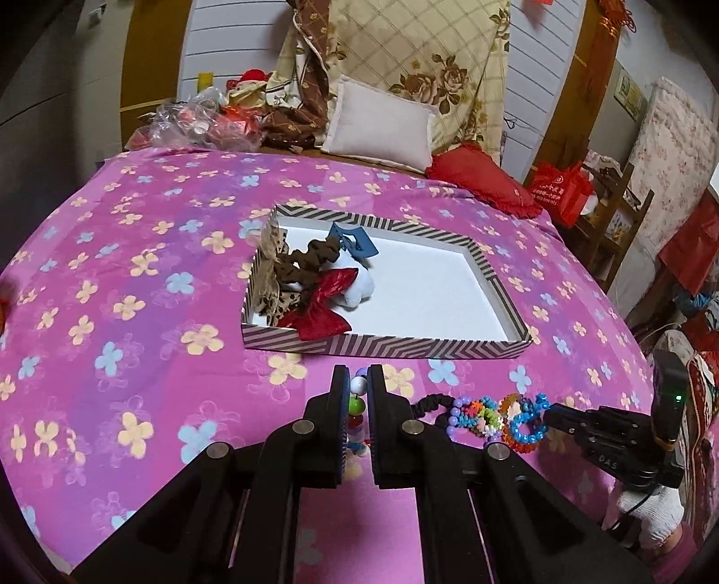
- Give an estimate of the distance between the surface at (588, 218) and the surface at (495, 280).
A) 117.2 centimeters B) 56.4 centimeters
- A) 117.2 centimeters
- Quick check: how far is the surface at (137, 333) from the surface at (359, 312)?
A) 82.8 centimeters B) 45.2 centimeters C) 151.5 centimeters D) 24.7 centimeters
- D) 24.7 centimeters
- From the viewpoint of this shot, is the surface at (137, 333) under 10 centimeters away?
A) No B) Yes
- A) No
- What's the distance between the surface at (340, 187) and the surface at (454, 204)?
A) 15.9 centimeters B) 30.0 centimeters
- B) 30.0 centimeters
